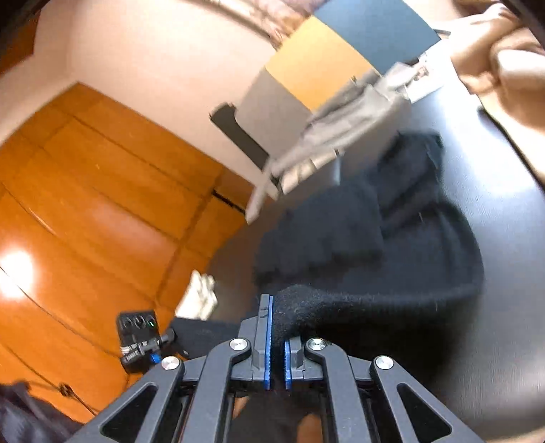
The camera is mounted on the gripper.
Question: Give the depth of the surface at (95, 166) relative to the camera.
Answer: That's 107.2 centimeters.

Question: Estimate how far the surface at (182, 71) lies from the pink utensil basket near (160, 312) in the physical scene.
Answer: I can't find the pink utensil basket in this picture.

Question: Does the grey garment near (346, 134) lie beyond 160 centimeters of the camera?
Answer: No

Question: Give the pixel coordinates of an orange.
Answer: I can't answer that: there isn't an orange in the photo.

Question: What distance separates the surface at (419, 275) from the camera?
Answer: 17.8 centimeters.

